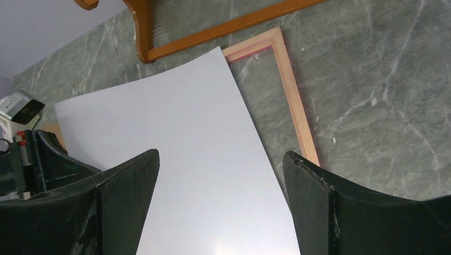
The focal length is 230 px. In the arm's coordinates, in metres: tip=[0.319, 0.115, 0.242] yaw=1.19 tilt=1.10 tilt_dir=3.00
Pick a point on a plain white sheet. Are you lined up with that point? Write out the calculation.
Plain white sheet: pixel (176, 112)
Where the gripper would land if lowered straight down: (289, 162)
Gap right in the image: about -0.187 m
Gap up in the image: about 0.087 m
Image right, in the arm's axes = (cos(yaw), sin(yaw)) = (cos(1.19), sin(1.19)) = (0.372, 0.928)
Image up, in the arm's axes = (-sin(yaw), cos(yaw)) = (-0.928, 0.372)
Move = gap right * image right + gap up * image up = -0.187 * (0.372, 0.928) + 0.087 * (-0.928, 0.372) = (-0.150, -0.141) m
Goal = tip + move = (0.319, 0.115) + (-0.150, -0.141) = (0.169, -0.026) m
Distance to move = sqrt((-0.150)^2 + (-0.141)^2) = 0.206 m
Lined up (within 0.02 m)? 0.206 >= 0.02, so no
